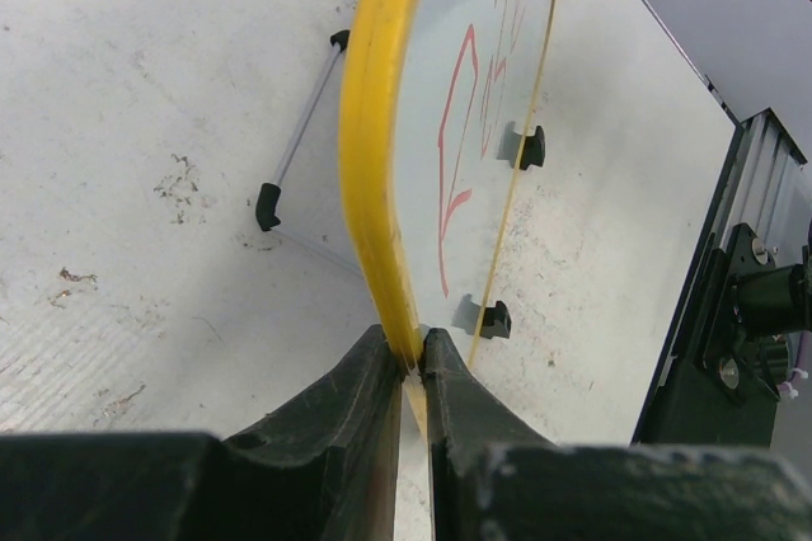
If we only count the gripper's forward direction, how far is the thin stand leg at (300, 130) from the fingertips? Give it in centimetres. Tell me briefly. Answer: Still 19.0 cm.
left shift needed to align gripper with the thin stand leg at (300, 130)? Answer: yes
